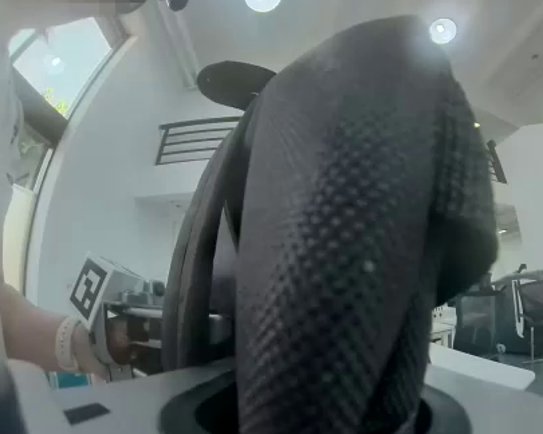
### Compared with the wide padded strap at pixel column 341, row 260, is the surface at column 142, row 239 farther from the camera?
yes

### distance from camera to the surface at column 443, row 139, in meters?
About 0.046 meters from the camera.

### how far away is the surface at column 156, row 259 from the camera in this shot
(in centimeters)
298.9 centimeters from the camera.

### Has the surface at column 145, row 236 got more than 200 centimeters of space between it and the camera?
yes

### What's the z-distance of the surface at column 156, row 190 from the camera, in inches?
Close to 103.8 inches.

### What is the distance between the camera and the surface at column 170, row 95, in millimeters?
It's roughly 3243 millimeters from the lens.

